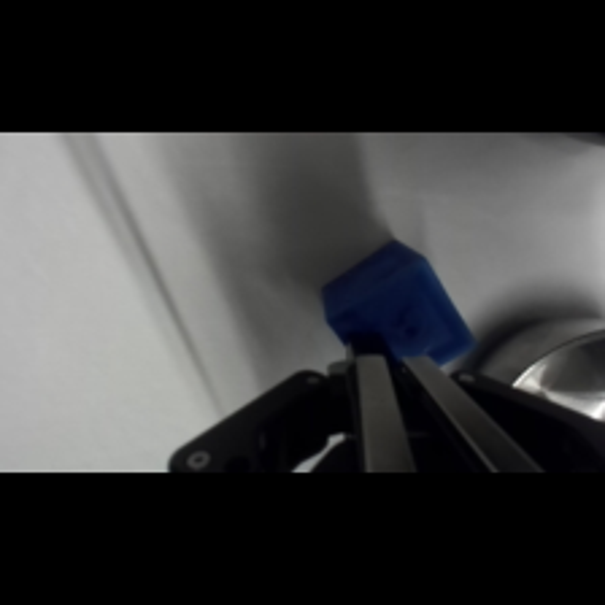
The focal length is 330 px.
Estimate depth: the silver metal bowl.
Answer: Roughly 22.1 centimeters
